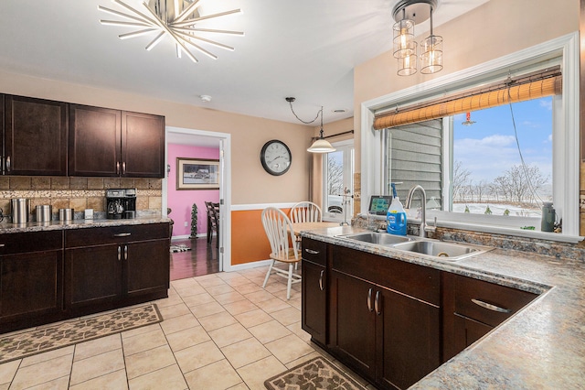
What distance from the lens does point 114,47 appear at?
2309mm

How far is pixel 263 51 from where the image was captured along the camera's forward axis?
238 centimetres

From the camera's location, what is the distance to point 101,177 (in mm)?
3170

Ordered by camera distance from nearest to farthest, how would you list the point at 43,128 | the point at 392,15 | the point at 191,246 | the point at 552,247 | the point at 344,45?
the point at 552,247 → the point at 392,15 → the point at 344,45 → the point at 43,128 → the point at 191,246

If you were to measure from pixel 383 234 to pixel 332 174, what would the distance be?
2772 mm

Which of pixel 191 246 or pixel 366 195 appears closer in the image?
pixel 366 195

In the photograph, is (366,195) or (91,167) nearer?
(366,195)

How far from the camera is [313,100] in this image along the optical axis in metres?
3.65

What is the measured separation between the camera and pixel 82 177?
10.2 ft

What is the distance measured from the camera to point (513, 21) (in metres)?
1.65

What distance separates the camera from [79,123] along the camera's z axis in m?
2.93

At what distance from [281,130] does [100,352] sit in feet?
12.2

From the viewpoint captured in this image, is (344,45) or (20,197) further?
(20,197)

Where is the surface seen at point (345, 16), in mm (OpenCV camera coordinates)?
(352, -1196, 1896)

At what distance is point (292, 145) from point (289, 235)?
157 cm

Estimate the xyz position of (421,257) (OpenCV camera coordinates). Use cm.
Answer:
(66, 32, 145)

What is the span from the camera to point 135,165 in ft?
10.7

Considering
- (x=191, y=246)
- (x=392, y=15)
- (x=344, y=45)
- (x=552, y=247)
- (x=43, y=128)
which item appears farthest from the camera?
(x=191, y=246)

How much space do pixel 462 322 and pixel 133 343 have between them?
235cm

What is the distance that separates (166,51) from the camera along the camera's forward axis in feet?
7.86

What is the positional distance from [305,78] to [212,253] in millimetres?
3721

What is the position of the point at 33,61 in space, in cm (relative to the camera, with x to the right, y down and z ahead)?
(-234, -120, 256)

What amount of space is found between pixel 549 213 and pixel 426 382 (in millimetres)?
1563
